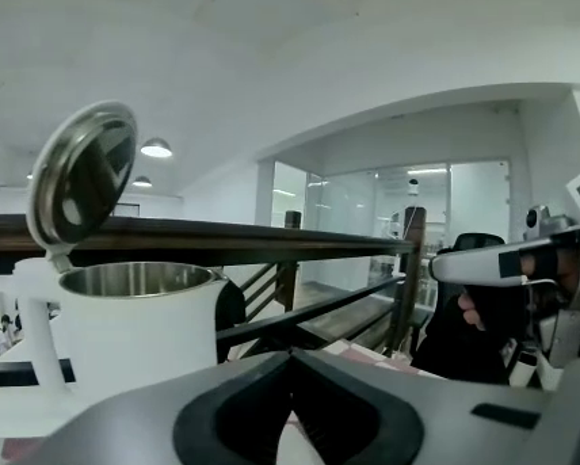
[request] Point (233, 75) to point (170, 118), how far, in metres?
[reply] around 1.862 metres
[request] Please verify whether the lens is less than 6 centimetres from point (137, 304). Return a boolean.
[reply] false
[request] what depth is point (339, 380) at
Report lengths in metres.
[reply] around 0.067 metres
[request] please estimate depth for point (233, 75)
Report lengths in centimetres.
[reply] around 282.5 centimetres
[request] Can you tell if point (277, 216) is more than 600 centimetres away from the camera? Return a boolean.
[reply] false
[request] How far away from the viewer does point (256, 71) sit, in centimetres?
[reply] around 281.8 centimetres
